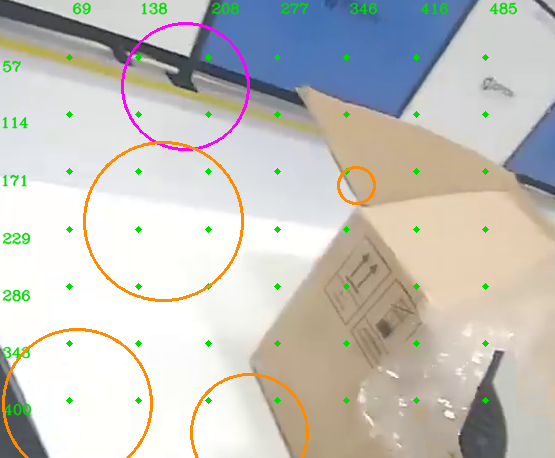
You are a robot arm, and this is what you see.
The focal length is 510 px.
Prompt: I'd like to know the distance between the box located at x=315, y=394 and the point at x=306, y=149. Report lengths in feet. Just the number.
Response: 8.0

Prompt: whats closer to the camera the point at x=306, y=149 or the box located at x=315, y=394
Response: box located at x=315, y=394

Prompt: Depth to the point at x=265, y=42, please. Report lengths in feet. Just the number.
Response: 8.8

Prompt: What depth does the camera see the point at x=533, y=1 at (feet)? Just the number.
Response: 10.2

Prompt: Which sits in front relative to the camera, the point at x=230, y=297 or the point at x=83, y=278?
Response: point at x=83, y=278

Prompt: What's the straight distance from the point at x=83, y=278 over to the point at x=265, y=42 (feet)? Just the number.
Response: 8.2

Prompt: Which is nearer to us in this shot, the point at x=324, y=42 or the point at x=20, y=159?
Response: point at x=20, y=159

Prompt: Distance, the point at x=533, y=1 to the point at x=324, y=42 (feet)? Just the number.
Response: 4.1

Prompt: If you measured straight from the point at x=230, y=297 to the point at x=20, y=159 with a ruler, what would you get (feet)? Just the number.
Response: 4.2

